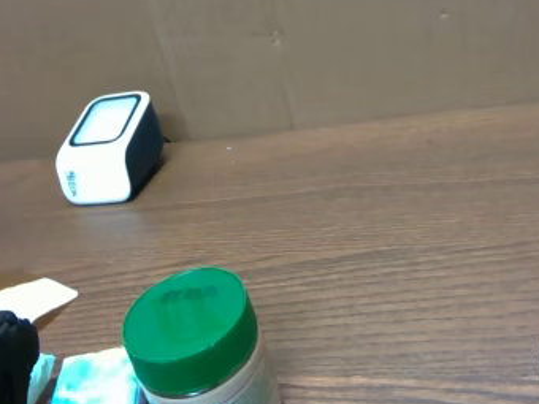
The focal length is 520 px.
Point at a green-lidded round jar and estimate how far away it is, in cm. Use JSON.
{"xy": [192, 330], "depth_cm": 24.9}
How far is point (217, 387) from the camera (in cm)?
24.4
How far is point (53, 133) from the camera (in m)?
0.747
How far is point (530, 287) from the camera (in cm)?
33.9
